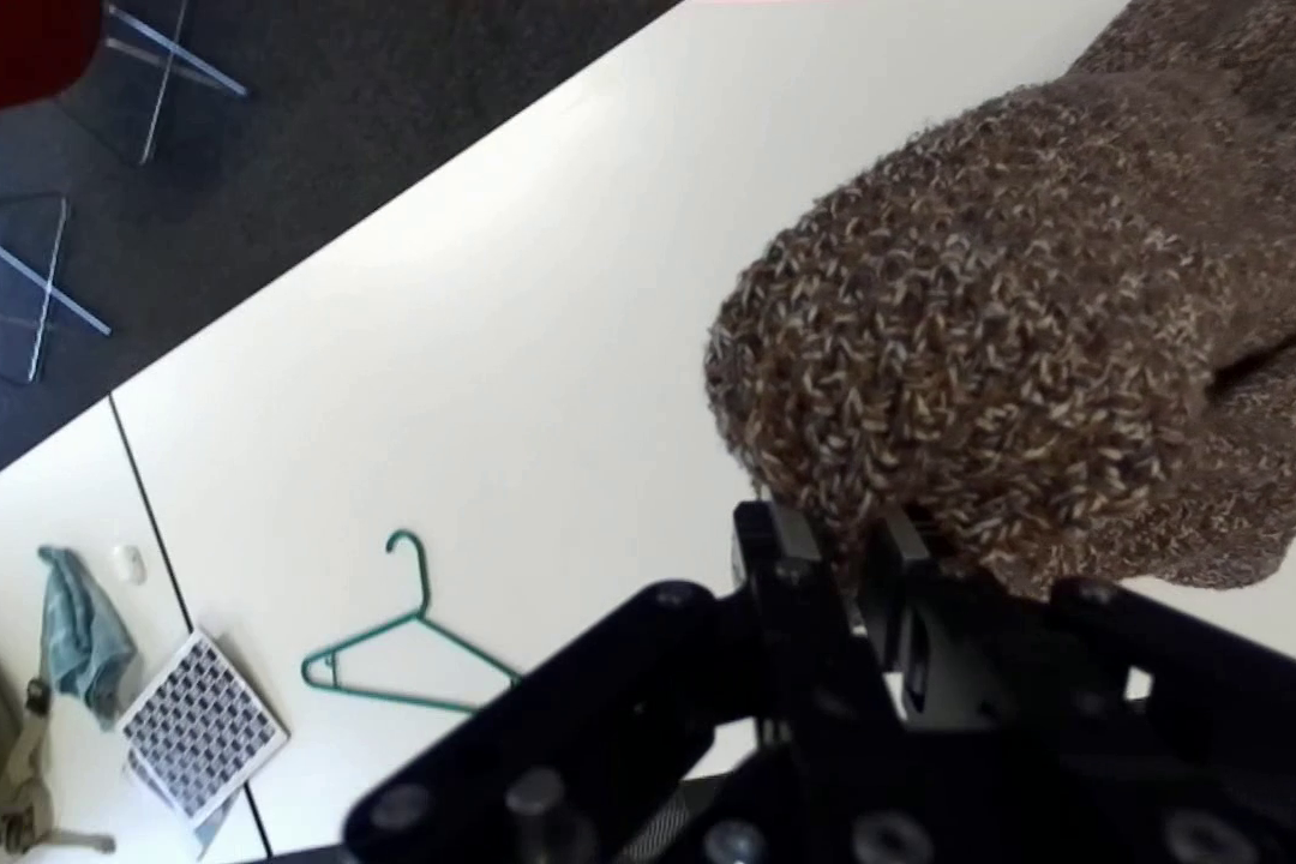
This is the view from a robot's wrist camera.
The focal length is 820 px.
(1) Width of the bluish cloth near (85, 636) please. Reply in plain English.
Solution: I'd put it at 0.14 m.
(2) What would the bluish cloth near (85, 636) measure tip to tip? Reply in plain English.
Solution: My estimate is 0.23 m.
(3) In this picture, how far from the camera is the bluish cloth near (85, 636)? Reply in plain English.
Solution: About 1.28 m from the camera.
